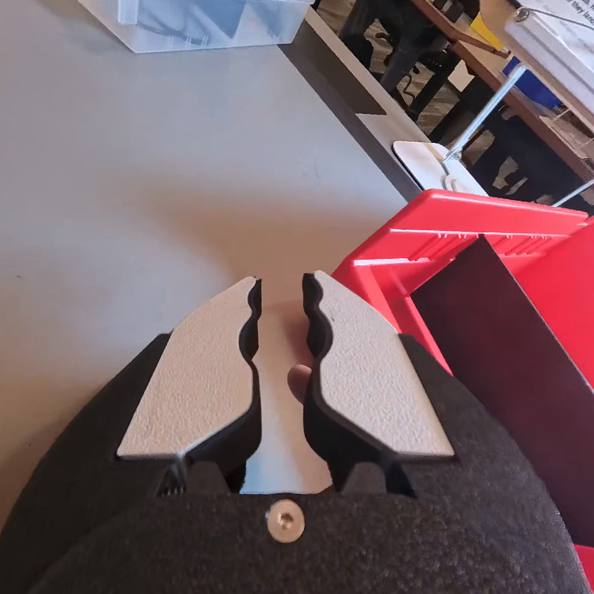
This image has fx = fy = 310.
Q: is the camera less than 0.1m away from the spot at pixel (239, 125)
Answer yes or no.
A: No
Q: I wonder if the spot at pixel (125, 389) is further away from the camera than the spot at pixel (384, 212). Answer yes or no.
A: No
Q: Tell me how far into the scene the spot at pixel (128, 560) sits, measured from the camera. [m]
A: About 0.044m
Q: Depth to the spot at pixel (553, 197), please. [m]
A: About 1.360m
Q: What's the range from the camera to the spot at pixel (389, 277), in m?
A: About 0.222m
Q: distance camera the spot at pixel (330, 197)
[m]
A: About 0.306m
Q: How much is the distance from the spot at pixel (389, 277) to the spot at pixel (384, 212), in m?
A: About 0.141m
